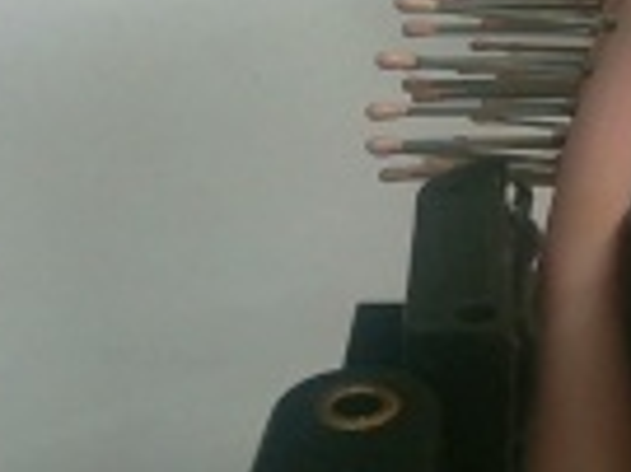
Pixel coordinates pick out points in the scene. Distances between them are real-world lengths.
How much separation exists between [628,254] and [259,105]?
191 mm

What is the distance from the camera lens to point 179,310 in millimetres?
232

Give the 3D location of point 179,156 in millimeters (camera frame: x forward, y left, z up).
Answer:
(258, 32, 20)

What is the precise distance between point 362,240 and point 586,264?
16.0 cm

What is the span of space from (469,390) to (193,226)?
0.576 ft

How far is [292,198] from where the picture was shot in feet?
0.828

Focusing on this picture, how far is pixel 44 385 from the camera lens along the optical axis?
22.0 centimetres

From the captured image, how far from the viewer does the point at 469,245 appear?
88 mm

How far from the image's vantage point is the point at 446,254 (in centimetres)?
8.8

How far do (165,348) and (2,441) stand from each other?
0.036 meters

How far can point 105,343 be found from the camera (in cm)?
22.7

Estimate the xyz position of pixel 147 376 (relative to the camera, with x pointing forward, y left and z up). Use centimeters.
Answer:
(22.2, 3.4, -2.9)

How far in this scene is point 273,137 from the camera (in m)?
0.264

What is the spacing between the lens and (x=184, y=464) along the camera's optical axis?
8.31 inches

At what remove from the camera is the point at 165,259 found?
240mm

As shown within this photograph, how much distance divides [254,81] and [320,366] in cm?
8.7

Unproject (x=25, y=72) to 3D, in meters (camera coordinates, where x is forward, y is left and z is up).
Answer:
(0.272, 0.072, 0.042)
